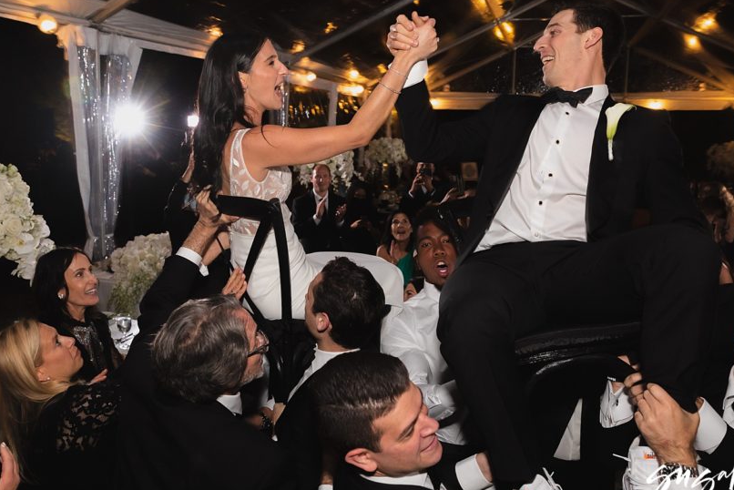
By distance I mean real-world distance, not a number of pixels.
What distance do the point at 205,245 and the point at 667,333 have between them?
1.67m

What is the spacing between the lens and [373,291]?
2478 millimetres

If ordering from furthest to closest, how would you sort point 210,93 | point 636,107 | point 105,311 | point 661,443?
1. point 105,311
2. point 210,93
3. point 636,107
4. point 661,443

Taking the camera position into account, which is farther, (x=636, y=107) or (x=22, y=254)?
(x=22, y=254)

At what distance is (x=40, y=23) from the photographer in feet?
17.2

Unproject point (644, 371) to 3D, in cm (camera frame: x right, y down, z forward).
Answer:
(75, 34, 172)

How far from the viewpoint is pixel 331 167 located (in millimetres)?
8037

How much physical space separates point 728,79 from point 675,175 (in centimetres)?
1333

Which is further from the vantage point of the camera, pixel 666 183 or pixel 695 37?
pixel 695 37

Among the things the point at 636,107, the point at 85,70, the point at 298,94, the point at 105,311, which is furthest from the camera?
the point at 298,94

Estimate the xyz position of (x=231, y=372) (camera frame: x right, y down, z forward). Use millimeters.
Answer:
(-419, 396, 1922)

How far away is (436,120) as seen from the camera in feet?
6.97

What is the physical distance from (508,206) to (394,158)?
8.79 m

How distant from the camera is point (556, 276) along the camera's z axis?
1.98 metres

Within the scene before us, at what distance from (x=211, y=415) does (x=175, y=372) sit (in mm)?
171

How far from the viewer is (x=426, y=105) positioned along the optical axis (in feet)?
6.82

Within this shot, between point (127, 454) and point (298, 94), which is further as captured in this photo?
point (298, 94)

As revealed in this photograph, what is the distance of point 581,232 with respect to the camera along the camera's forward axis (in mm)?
2144

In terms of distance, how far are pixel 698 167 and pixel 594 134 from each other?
1515 cm

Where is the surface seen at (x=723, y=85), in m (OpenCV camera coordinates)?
(7.68, -3.45, 13.70)

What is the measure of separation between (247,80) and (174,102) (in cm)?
577

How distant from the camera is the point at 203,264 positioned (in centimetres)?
265

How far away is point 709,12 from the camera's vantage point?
9.43 meters
